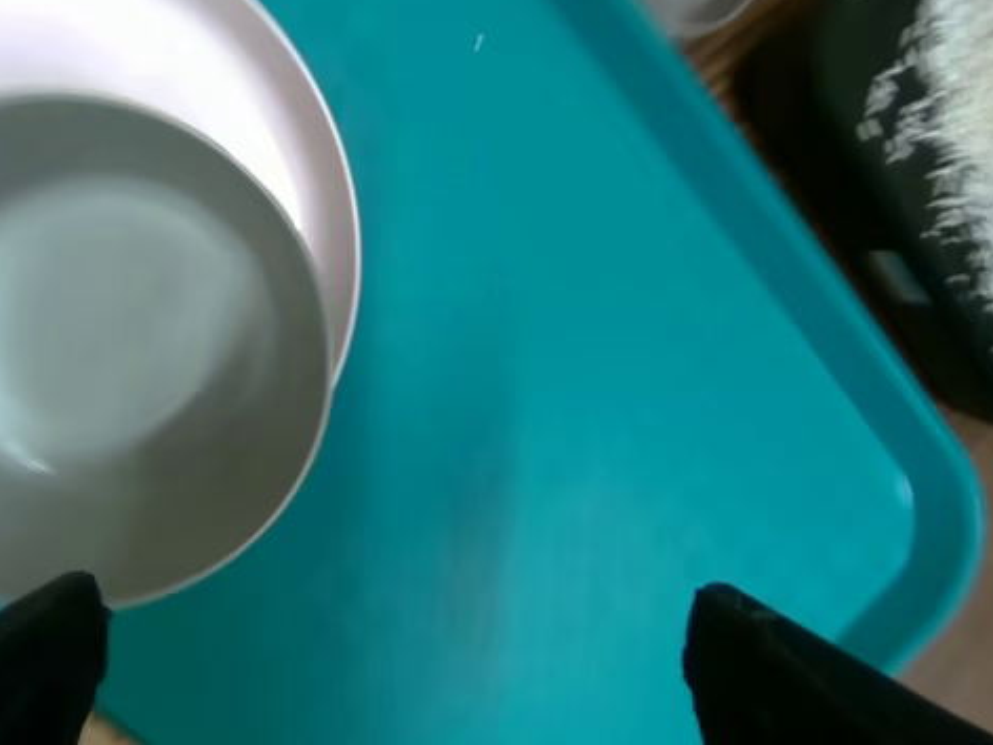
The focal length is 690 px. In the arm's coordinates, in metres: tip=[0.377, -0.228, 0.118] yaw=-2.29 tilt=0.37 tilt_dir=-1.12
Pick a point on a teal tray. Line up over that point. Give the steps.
Teal tray: pixel (638, 426)
Spot straight below the gripper: (337, 428)
Error right in the picture ≈ 0.105 m
Error up in the picture ≈ -0.002 m
Picture right, in the arm's axes = (cos(yaw), sin(yaw)) = (cos(-2.29), sin(-2.29)) = (-0.659, -0.752)
Picture up, in the arm's axes = (-sin(yaw), cos(yaw)) = (0.752, -0.659)
Move = error right × picture right + error up × picture up = 0.105 × (-0.659, -0.752) + (-0.002) × (0.752, -0.659) = (-0.071, -0.078) m
Target = tip + move = (0.377, -0.228) + (-0.071, -0.078) = (0.306, -0.306) m
Distance to move = √((-0.071)² + (-0.078)²) = 0.105 m
Lined up to begin with (within 0.02 m)? 0.105 ≥ 0.02, so no
